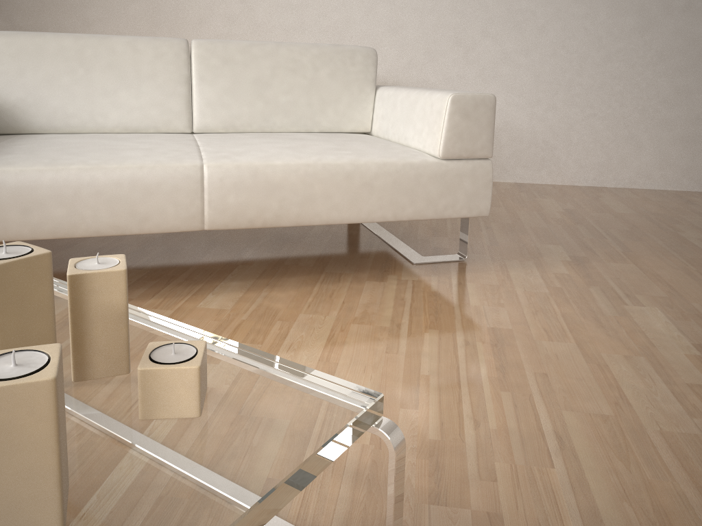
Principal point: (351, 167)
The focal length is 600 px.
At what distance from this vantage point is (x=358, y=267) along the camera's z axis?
6.44 feet

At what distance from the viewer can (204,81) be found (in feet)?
7.17

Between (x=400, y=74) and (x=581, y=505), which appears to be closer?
(x=581, y=505)

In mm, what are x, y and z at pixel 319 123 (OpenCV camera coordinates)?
(-120, -167, 2309)

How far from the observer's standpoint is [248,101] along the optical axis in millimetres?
2226

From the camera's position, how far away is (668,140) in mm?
3460

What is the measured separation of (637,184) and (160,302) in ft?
9.55

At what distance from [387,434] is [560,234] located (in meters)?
1.92

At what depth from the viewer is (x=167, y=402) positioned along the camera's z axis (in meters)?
0.65

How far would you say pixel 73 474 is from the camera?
0.56m

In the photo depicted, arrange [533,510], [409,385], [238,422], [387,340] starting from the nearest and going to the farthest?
[238,422], [533,510], [409,385], [387,340]

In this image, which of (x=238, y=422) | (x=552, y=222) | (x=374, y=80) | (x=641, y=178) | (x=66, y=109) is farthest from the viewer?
(x=641, y=178)

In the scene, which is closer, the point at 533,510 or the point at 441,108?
the point at 533,510

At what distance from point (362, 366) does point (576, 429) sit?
439mm

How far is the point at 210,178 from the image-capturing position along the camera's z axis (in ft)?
5.32

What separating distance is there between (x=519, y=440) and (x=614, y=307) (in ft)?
2.51

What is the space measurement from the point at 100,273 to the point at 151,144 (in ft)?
3.74

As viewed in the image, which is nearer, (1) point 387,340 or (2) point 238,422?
(2) point 238,422

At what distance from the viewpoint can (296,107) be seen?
2.28 meters

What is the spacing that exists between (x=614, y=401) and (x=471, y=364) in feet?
0.95

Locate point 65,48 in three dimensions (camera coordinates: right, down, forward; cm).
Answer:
(-98, -41, 206)

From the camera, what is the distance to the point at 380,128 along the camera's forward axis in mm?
2296

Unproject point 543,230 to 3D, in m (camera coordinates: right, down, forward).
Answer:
(0.80, 0.26, 2.50)
